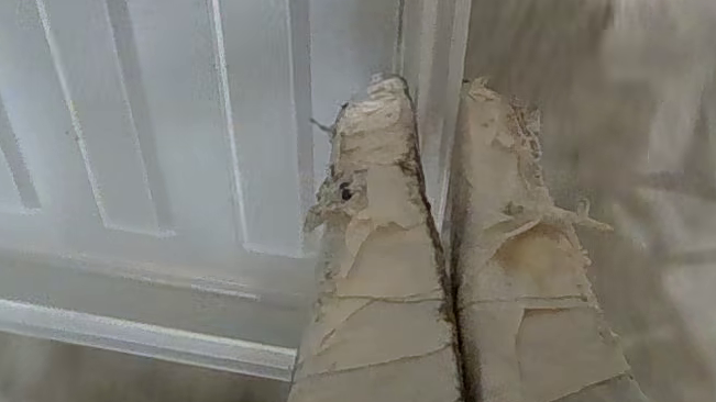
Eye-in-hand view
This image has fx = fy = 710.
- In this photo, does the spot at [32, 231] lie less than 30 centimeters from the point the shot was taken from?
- no
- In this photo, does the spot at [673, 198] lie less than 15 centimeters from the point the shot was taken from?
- no
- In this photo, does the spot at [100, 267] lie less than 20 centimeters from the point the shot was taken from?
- no
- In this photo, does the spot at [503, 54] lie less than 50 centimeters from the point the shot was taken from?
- yes
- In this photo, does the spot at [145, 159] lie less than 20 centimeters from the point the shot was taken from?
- no
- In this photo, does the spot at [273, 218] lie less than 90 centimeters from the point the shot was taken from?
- yes
